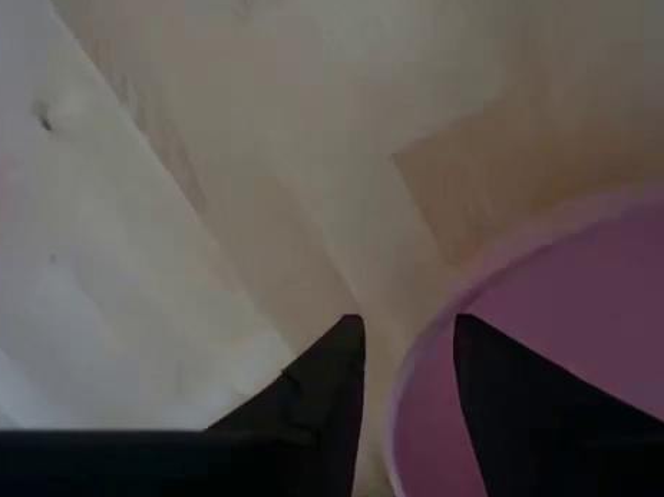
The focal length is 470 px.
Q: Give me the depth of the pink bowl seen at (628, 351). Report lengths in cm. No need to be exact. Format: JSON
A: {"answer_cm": 16}
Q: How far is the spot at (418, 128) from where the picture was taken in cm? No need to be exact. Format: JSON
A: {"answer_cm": 15}
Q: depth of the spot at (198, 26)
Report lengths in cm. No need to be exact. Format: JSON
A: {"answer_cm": 16}
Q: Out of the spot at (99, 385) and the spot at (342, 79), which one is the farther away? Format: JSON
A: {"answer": "spot at (99, 385)"}
